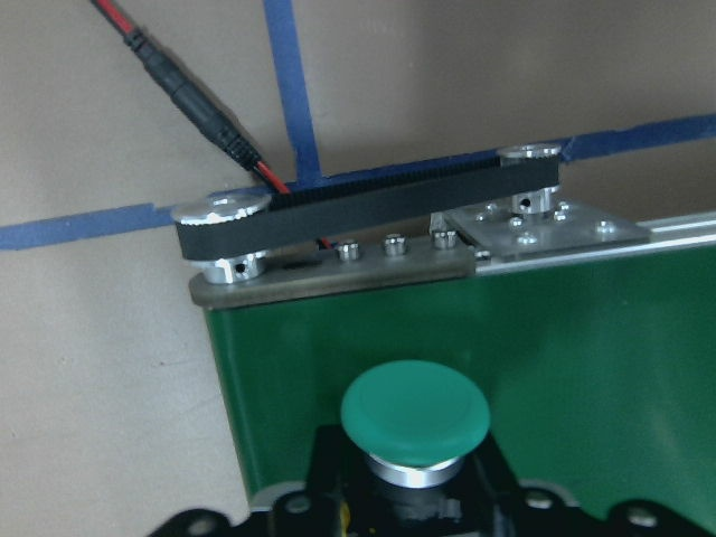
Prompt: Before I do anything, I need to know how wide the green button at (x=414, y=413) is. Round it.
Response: 0.04 m

